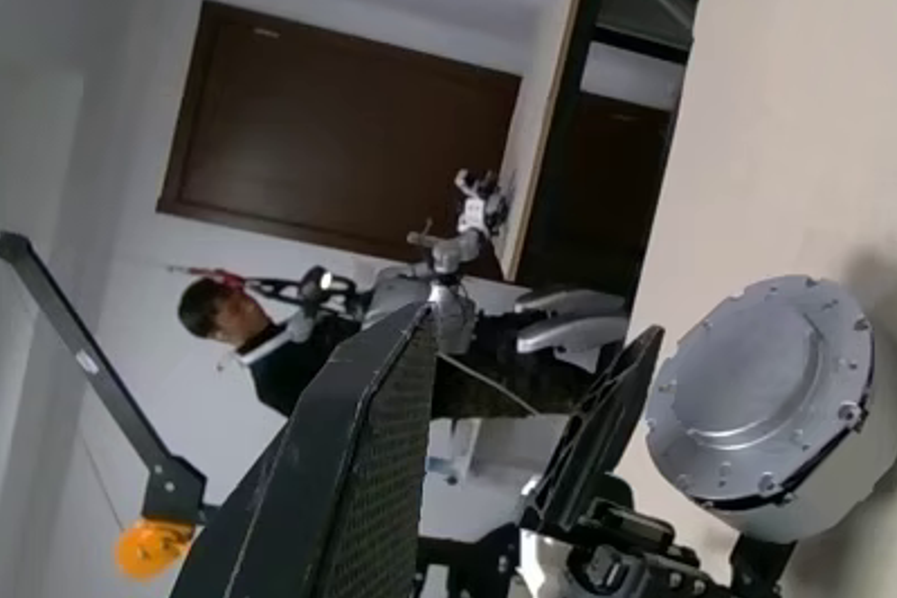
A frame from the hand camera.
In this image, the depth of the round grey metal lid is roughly 11.7 inches.
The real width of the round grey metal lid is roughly 3.5 inches.
